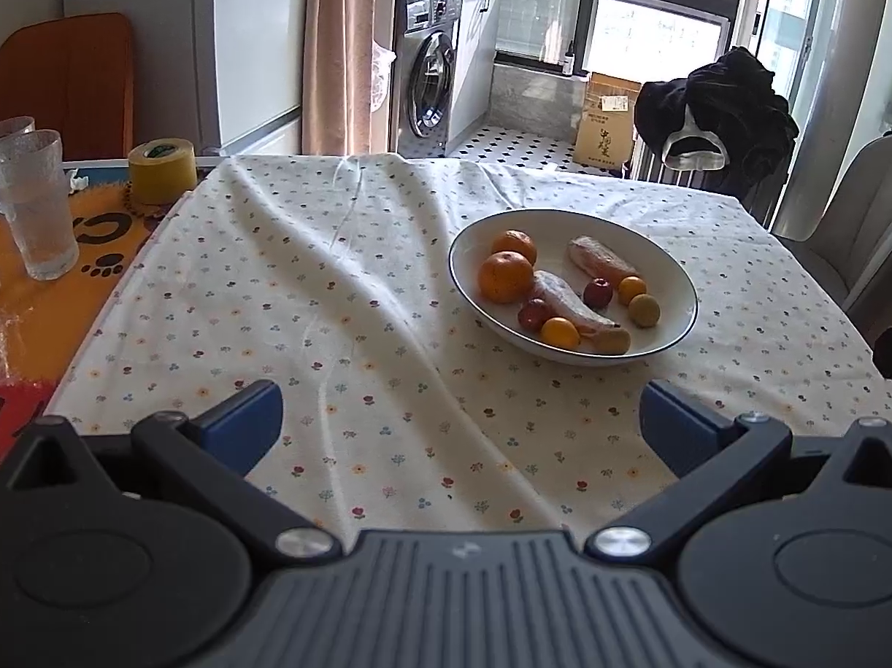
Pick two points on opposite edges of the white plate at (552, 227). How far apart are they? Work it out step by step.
Actual size: about 20.7 cm
Edge pixels: (448, 258), (696, 317)
Size in pixels = sqrt((696 - 448)^2 + (317 - 258)^2) = 255 px
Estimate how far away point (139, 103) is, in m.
1.035
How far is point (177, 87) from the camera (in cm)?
99.9
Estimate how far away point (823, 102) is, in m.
1.204
